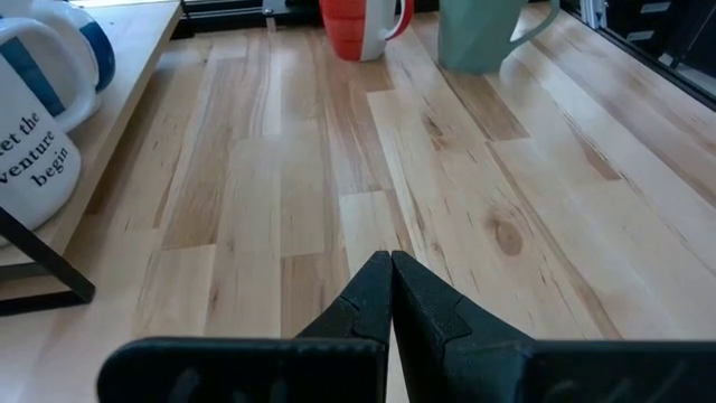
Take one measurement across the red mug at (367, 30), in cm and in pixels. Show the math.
Real size ≈ 8.6 cm
Endpoints: (327, 30), (403, 30)
Size in pixels = 403 - 327 = 76 px
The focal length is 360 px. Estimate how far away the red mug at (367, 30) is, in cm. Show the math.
Depth = focal length · real size / size in pixels = 360 · 8.6 / 76 = 40.7 cm
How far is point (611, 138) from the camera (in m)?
0.314
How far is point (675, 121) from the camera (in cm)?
32.8
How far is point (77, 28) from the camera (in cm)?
21.8
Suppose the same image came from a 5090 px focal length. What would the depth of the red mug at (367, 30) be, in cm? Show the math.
Depth = focal length · real size / size in pixels = 5090 · 8.6 / 76 = 576.0 cm
